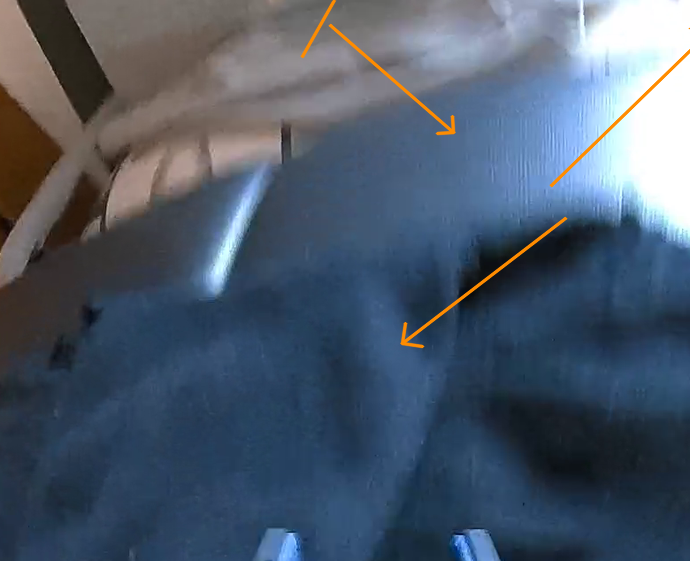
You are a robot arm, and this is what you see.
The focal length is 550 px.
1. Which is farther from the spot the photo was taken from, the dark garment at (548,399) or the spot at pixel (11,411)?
the spot at pixel (11,411)
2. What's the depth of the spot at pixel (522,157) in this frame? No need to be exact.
248 millimetres
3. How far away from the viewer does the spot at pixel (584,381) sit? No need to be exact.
140 millimetres
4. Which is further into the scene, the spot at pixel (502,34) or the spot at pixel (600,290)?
the spot at pixel (502,34)
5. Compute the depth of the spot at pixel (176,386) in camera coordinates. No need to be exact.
209 millimetres
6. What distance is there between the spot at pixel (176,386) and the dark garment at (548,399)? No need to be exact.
142 millimetres
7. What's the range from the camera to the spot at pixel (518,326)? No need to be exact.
168 millimetres
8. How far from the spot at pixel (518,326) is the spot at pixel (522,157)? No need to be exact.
112 millimetres
